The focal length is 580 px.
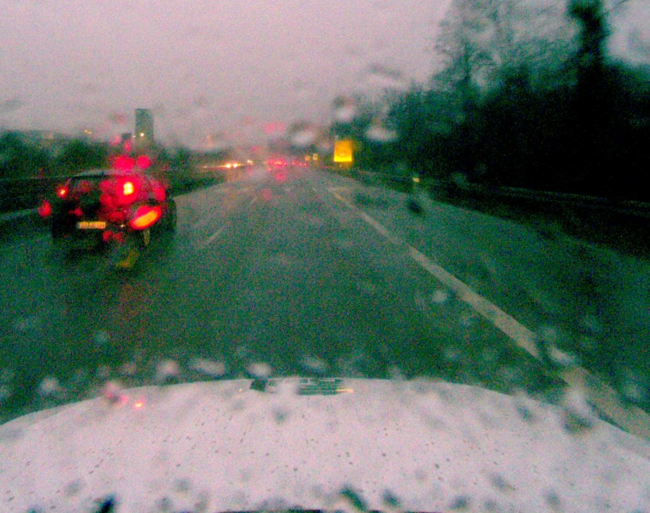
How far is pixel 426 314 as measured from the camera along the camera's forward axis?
601 centimetres

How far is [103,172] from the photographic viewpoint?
28.7 feet

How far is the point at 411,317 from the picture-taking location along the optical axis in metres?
5.95

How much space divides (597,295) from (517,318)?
1.65 m

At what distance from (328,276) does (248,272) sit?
42.7 inches

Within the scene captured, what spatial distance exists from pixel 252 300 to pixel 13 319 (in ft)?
7.95

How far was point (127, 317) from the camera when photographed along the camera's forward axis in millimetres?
5885

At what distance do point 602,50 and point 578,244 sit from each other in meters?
21.3

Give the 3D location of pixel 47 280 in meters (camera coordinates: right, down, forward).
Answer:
(-4.08, 0.33, 8.41)

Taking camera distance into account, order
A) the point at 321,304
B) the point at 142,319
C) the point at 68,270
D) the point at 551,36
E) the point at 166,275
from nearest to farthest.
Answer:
the point at 142,319, the point at 321,304, the point at 166,275, the point at 68,270, the point at 551,36

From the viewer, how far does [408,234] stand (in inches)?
456

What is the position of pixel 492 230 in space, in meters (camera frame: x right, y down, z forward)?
(3.53, -0.59, 12.65)

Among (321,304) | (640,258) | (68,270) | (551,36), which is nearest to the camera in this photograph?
(321,304)

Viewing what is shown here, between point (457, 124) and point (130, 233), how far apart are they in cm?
5654

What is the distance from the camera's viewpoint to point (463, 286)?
23.7 ft

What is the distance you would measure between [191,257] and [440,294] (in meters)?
4.25

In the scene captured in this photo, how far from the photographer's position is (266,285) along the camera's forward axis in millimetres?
7227

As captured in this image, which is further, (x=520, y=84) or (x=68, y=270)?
(x=520, y=84)

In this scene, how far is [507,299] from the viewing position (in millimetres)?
6536

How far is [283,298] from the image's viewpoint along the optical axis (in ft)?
22.3

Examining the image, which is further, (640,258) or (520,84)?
(520,84)

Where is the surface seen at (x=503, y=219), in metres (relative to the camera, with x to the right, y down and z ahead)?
(4.53, -0.99, 15.20)

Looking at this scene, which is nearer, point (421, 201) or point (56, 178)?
point (56, 178)
